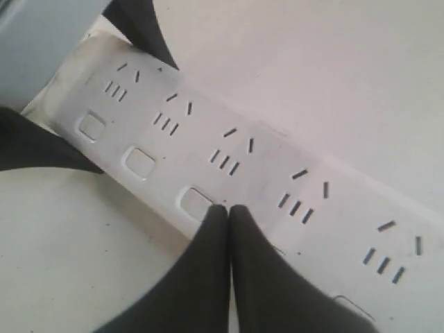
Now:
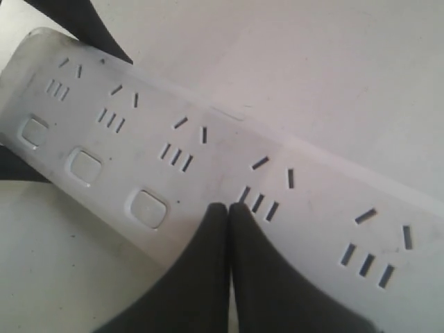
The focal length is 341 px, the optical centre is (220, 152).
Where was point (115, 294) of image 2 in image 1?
[144, 279]
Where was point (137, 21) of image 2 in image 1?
[181, 35]
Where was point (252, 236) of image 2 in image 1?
on the gripper
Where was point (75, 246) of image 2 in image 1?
[111, 233]
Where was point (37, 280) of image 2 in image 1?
[75, 259]
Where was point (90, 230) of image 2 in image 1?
[125, 220]
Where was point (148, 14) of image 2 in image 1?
[191, 29]
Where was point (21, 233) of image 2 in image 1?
[62, 215]
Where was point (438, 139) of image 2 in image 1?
out of view
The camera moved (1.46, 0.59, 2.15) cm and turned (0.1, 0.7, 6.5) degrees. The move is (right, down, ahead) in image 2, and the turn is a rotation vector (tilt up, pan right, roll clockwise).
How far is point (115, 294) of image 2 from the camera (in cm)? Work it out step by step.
In image 1: (144, 279)
Lens distortion: small
Corrected for the turn = (144, 279) rotated by (-0.1, -0.7, -6.5) degrees = (155, 288)
Shift in x = 155 - 115 = 40 px
Pixels from centre = 155 - 220 = -65 px
Depth = (focal length · move right - pixels from centre · move ahead) / shift = (341 · 1.46 - (-65) · 2.15) / 40 = (497.86 - (-139.75)) / 40 = 637.61 / 40 = 15.9 cm
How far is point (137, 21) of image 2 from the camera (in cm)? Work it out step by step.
In image 1: (181, 35)
Lens distortion: small
Corrected for the turn = (181, 35) rotated by (-0.1, -0.7, -6.5) degrees = (164, 41)
Shift in x = 164 - 137 = 27 px
Pixels from centre = 164 - 220 = -56 px
Depth = (focal length · move right - pixels from centre · move ahead) / shift = (341 · 1.46 - (-56) · 2.15) / 27 = (497.86 - (-120.4)) / 27 = 618.26 / 27 = 22.9 cm
